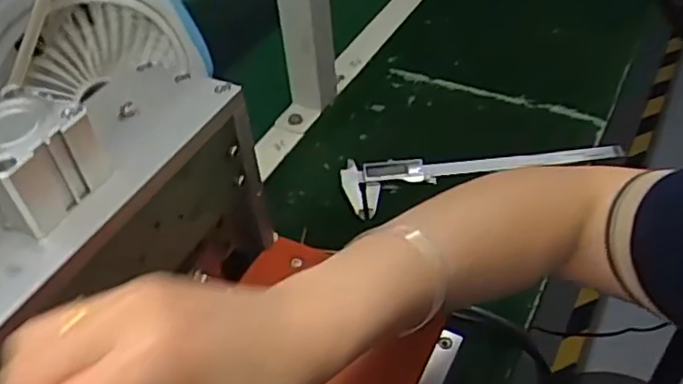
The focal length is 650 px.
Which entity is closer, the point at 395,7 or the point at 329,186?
the point at 329,186

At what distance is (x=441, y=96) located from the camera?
756 mm

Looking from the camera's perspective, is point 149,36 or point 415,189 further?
point 415,189

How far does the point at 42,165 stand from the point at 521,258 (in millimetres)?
249

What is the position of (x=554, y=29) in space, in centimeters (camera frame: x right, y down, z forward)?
(27.8, -21.2, 84.3)

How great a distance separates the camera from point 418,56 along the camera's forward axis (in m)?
0.828

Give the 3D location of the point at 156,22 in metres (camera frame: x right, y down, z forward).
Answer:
(-0.164, -0.150, 0.573)

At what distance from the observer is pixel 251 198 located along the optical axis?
0.430 meters

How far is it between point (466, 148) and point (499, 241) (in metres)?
0.346

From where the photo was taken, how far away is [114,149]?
1.118 feet

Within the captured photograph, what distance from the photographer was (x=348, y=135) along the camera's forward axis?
2.353ft

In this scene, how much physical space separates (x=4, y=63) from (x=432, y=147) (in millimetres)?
403

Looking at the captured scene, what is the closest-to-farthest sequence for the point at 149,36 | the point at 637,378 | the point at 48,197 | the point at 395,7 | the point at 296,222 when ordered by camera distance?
the point at 48,197, the point at 149,36, the point at 296,222, the point at 395,7, the point at 637,378

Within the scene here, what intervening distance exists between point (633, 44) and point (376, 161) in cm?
38.2

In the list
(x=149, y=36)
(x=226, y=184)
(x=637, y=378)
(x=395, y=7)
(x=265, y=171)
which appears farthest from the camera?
(x=637, y=378)

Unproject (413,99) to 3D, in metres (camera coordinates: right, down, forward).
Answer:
(0.085, -0.109, 0.766)

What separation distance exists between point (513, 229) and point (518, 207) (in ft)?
0.047

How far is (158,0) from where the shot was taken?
575 millimetres

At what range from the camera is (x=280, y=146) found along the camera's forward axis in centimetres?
71.7

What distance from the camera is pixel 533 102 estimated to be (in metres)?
0.737

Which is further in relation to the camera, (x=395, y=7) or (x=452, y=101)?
(x=395, y=7)

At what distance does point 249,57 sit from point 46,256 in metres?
0.582

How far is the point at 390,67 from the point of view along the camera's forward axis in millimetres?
812
